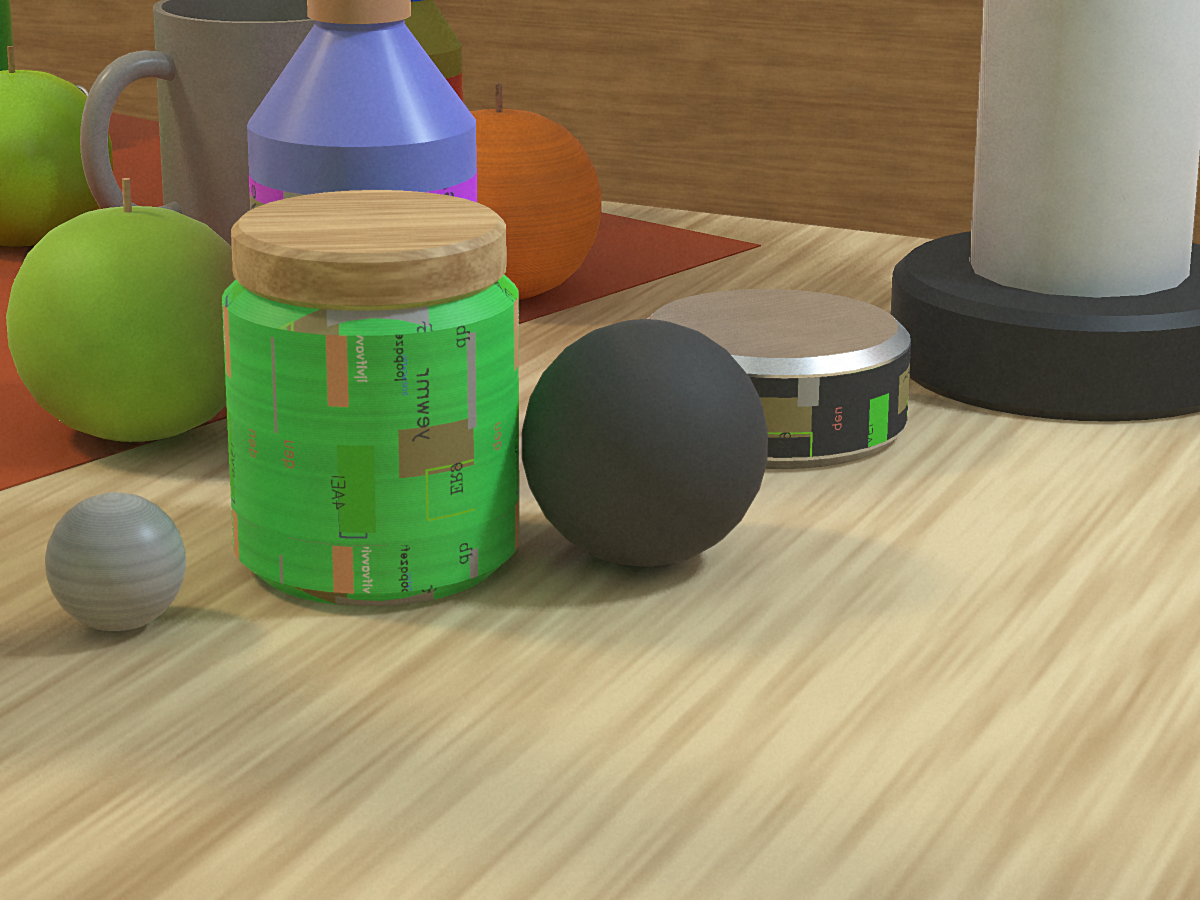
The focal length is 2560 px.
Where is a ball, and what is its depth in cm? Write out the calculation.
Position in the image: (115, 561)
Endpoints: (45, 561), (185, 561)
Apparent size = 185 - 45 = 140 px
Real size ≈ 3.5 cm
Distance = focal length × real size / apparent size = 2560 × 3.5 / 140 = 64.0 cm
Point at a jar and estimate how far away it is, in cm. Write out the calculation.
Position in the image: (372, 396)
Endpoints: (367, 190), (377, 605)
Apparent size = √((377 - 367)² + (605 - 190)²) = 415 px
Real size ≈ 11.4 cm
Distance = focal length × real size / apparent size = 2560 × 11.4 / 415 = 70.3 cm
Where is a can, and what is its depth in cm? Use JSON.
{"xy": [811, 368], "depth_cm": 76.1}
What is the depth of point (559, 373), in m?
0.677
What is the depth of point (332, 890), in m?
0.527
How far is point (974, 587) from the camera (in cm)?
68.5
